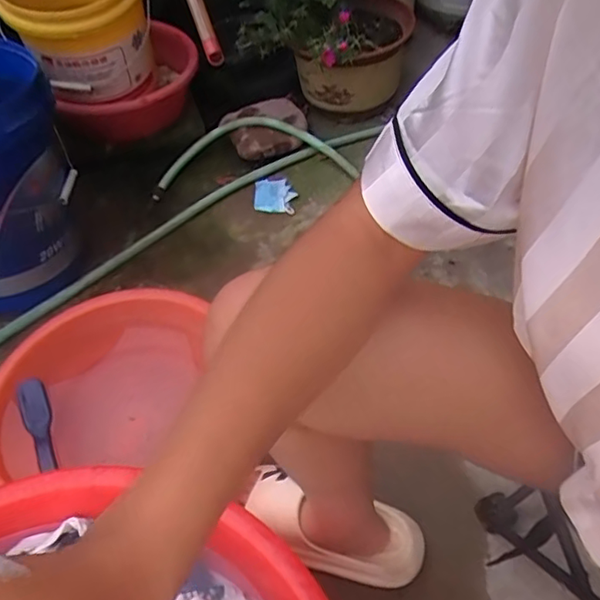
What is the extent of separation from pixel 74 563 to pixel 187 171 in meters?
1.11

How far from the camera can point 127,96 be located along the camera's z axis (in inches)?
44.07

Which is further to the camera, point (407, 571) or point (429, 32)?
point (429, 32)

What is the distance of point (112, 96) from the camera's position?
110.9 centimetres

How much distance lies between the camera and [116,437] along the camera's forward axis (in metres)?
0.79

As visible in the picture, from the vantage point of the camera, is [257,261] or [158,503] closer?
[158,503]

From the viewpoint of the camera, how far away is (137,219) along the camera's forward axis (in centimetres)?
113.5

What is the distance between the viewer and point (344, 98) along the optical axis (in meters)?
1.22

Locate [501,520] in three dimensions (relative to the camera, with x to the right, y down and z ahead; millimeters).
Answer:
(251, 275, 700)

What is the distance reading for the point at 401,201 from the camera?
0.29 meters

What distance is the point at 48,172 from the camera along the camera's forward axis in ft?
2.95

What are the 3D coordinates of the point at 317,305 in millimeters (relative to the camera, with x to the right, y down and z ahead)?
(9, 3, 288)

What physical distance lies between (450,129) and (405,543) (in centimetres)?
55.6

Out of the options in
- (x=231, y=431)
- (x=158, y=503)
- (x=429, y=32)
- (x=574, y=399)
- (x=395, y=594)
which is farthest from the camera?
(x=429, y=32)

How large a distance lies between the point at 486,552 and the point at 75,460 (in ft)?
1.77

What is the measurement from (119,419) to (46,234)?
1.184 feet

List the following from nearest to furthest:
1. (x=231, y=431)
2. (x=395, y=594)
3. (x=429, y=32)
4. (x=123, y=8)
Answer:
(x=231, y=431)
(x=395, y=594)
(x=123, y=8)
(x=429, y=32)

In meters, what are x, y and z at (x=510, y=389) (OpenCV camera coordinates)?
(0.152, 0.065, 0.406)

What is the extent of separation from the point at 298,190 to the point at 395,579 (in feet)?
2.45

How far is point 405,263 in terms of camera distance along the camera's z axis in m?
0.32

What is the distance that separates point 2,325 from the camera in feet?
3.27

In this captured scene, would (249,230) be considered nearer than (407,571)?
No

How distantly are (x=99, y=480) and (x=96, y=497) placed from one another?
18mm
